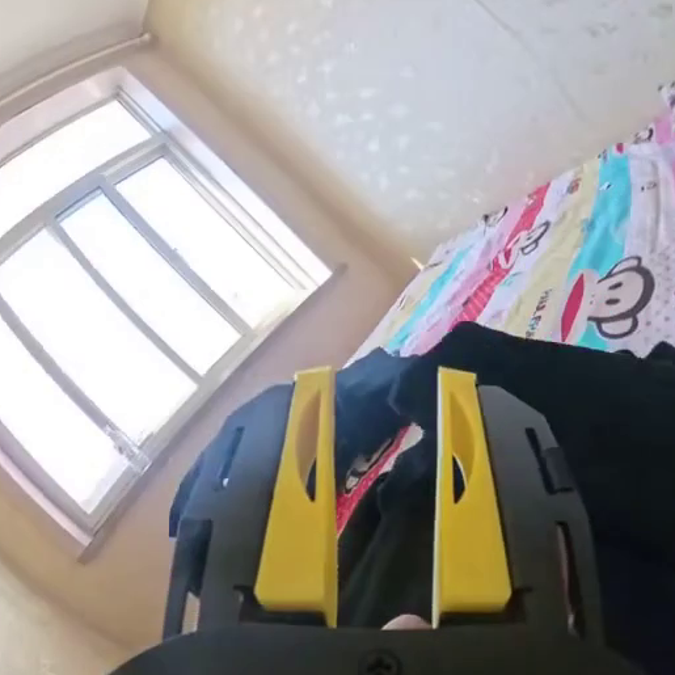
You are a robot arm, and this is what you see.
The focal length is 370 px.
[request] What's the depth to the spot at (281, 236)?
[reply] 6.7 feet
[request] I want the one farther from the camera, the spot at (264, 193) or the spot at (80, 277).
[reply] the spot at (264, 193)
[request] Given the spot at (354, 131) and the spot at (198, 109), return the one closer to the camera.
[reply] the spot at (354, 131)
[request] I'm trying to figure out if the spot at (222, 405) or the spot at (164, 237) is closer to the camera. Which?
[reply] the spot at (222, 405)
